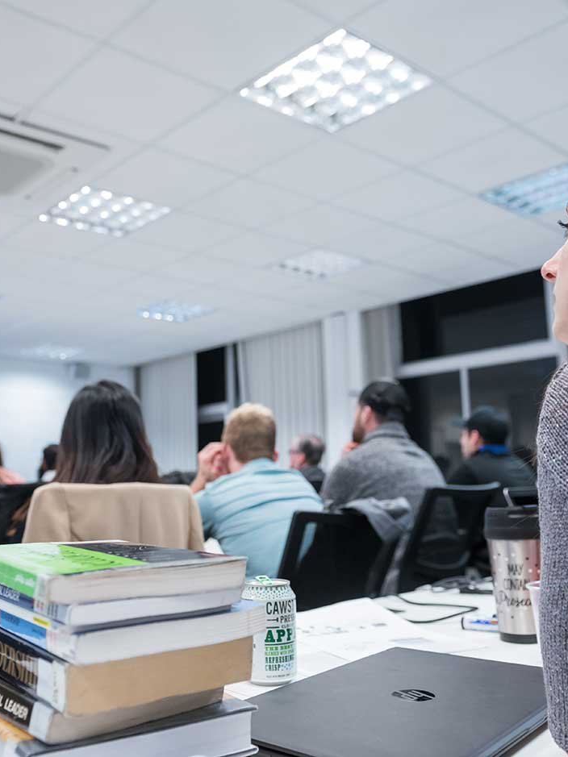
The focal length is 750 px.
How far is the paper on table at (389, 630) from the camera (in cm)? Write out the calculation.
Edge pixels: (299, 662), (471, 645)
Physical size ≈ 29.6 cm
Size in pixels = sqrt((471 - 299)^2 + (662 - 645)^2) = 173 px
Depth = focal length * physical size / size in pixels = 750 * 29.6 / 173 = 128.3 cm
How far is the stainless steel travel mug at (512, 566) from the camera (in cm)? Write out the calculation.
Edge pixels: (511, 504), (516, 643)
Physical size ≈ 23.2 cm
Size in pixels = sqrt((516 - 511)^2 + (643 - 504)^2) = 139 px
Depth = focal length * physical size / size in pixels = 750 * 23.2 / 139 = 125.2 cm
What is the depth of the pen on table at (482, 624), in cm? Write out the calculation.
Edge pixels: (461, 623), (497, 624)
Physical size ≈ 6.5 cm
Size in pixels = sqrt((497 - 461)^2 + (624 - 623)^2) = 36 px
Depth = focal length * physical size / size in pixels = 750 * 6.5 / 36 = 135.4 cm
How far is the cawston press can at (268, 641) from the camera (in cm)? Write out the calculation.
Edge pixels: (267, 576), (273, 685)
Physical size ≈ 14.4 cm
Size in pixels = sqrt((273 - 267)^2 + (685 - 576)^2) = 109 px
Depth = focal length * physical size / size in pixels = 750 * 14.4 / 109 = 99.1 cm
